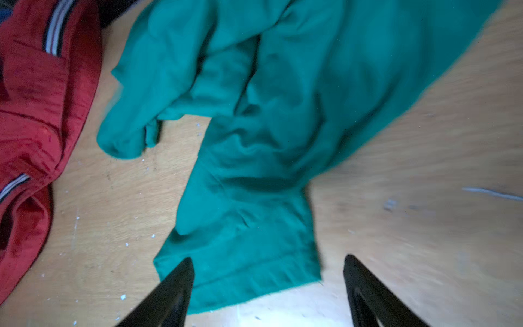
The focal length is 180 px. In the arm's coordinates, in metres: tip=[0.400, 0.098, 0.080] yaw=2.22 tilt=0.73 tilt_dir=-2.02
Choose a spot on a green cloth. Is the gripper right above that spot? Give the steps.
Green cloth: pixel (302, 74)
Where the gripper would land: (289, 237)
Offset right in the picture ≈ 0.017 m
Offset up in the picture ≈ 0.130 m
Picture right, in the arm's axes = (cos(yaw), sin(yaw)) = (cos(2.22), sin(2.22)) = (-0.605, 0.797)
Picture up, in the arm's axes = (-sin(yaw), cos(yaw)) = (-0.797, -0.605)
Move = offset right · picture right + offset up · picture up = 0.017 · (-0.605, 0.797) + 0.130 · (-0.797, -0.605) = (-0.114, -0.065) m
Goal = tip + move = (0.400, 0.098) + (-0.114, -0.065) = (0.286, 0.033) m
Length of the move = √((-0.114)² + (-0.065)²) = 0.131 m
Lined up (within 0.02 m)? 0.131 ≥ 0.02, so no
